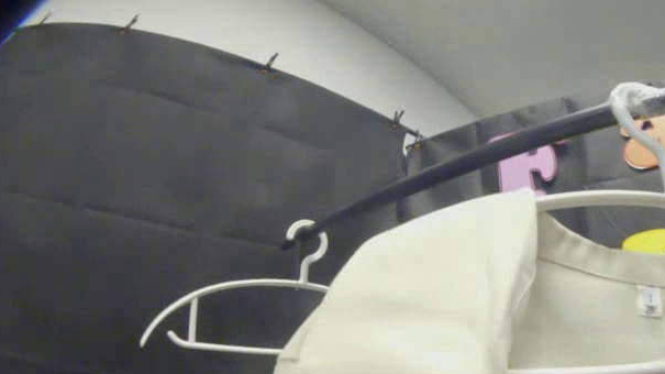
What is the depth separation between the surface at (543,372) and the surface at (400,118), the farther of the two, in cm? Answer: 161.0 cm
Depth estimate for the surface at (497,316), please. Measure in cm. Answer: 10.2 cm
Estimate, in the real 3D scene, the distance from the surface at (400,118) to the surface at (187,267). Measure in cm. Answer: 127.5 cm
